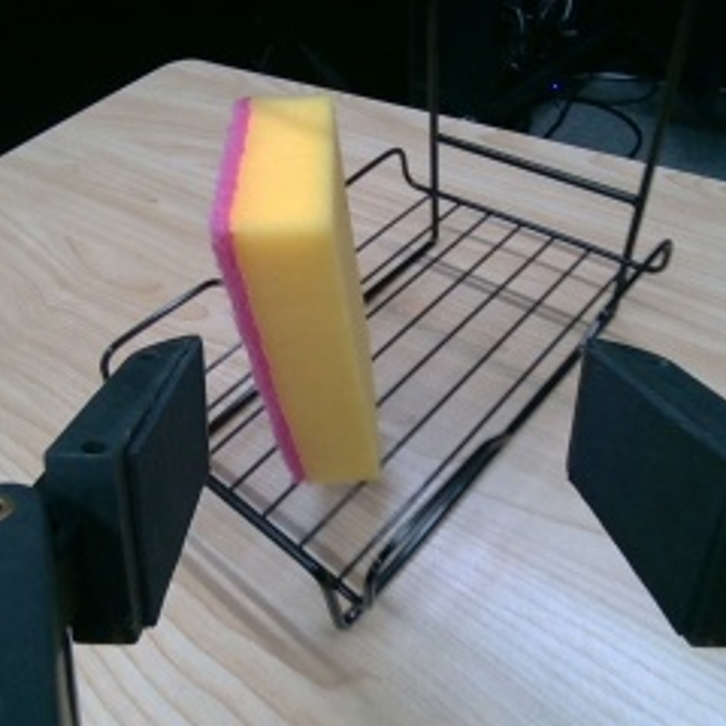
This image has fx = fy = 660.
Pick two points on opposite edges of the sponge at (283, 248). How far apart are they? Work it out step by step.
True size ~ 12.2 cm
Edges: (261, 99), (319, 481)
Size in pixels = sqrt((319 - 261)**2 + (481 - 99)**2) = 386 px
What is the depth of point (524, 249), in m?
0.356
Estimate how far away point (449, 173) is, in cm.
41.6
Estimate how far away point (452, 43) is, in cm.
142.8
